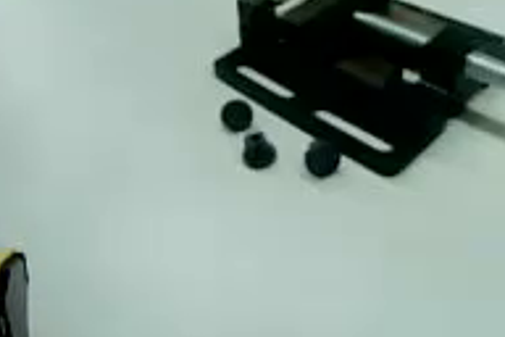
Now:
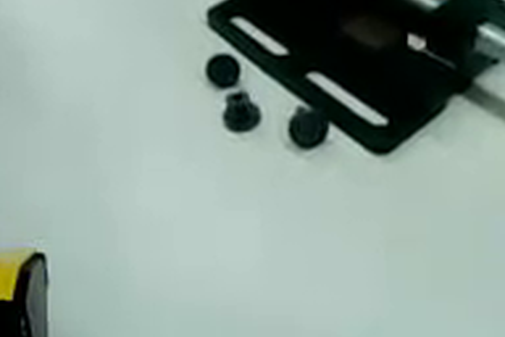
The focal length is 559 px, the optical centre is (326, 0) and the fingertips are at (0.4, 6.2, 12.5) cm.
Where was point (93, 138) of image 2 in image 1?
[118, 185]
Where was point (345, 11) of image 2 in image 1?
[344, 53]
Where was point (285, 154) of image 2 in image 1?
[301, 185]
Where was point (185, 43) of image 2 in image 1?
[195, 94]
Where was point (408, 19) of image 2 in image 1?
[402, 55]
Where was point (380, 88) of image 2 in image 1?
[382, 118]
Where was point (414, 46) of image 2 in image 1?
[409, 78]
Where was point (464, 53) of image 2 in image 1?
[455, 81]
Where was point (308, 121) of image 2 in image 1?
[321, 154]
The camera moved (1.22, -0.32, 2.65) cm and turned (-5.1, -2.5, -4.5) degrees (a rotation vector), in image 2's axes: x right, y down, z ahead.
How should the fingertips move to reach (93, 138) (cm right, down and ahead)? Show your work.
In image 1: (118, 185)
Lens distortion: large, but it has little effect on this depth
Without the rotation = (118, 185) rotated by (5.1, 2.5, 4.5) degrees = (138, 114)
Disparity in x = 138 - 93 = 45 px
Pixels from centre = 138 - 326 = -188 px
Depth = (focal length · move right - pixels from centre · move ahead) / disparity = (559 · 1.22 - (-188) · 2.65) / 45 = (681.98 - (-498.2)) / 45 = 1180.18 / 45 = 26.2 cm
Right of the camera ≈ -11.9 cm
Down from the camera ≈ 7.0 cm
From the fingertips = (right, down, depth) - fingertips = (-11.9, 7.0, 26.2) - (0.4, 6.2, 12.5) = (-12.3, 0.8, 13.7) cm
Between the fingers? no
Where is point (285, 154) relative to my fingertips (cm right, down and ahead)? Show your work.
In image 1: (301, 185)
Lens distortion: small
Without the rotation = (301, 185) rotated by (5.1, 2.5, 4.5) degrees = (314, 130)
Disparity in x = 314 - 285 = 29 px
Pixels from centre = 314 - 326 = -12 px
Depth = (focal length · move right - pixels from centre · move ahead) / disparity = (559 · 1.22 - (-12) · 2.65) / 29 = (681.98 - (-31.8)) / 29 = 713.78 / 29 = 24.6 cm
Right of the camera ≈ -1.9 cm
Down from the camera ≈ 7.0 cm
From the fingertips = (right, down, depth) - fingertips = (-1.9, 7.0, 24.6) - (0.4, 6.2, 12.5) = (-2.3, 0.8, 12.1) cm
Between the fingers? no
